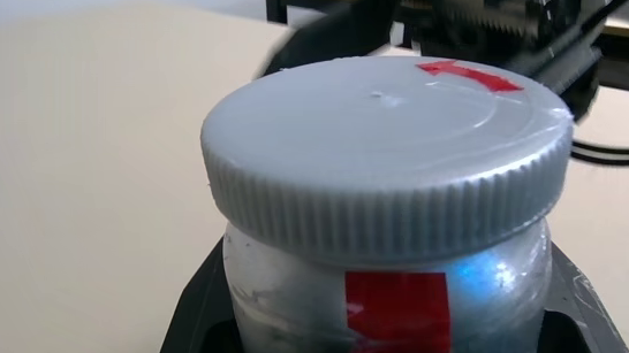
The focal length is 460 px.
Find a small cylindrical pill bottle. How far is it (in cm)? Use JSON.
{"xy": [387, 305], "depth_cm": 6.5}
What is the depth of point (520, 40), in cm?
17.3
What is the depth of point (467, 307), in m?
0.067
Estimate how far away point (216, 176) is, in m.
0.068
